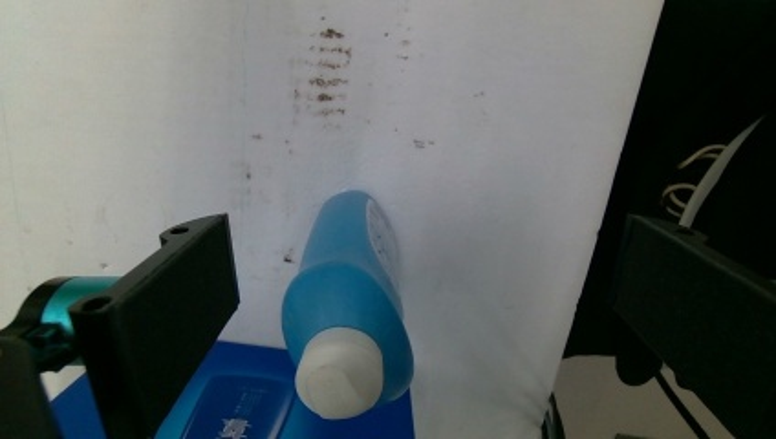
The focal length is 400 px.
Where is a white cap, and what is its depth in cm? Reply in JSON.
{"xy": [341, 364], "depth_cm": 14.1}
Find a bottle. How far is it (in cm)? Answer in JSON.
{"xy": [346, 337], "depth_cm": 15.1}
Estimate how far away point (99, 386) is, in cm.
6.2
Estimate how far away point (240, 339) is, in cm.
35.1
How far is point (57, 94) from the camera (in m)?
0.29
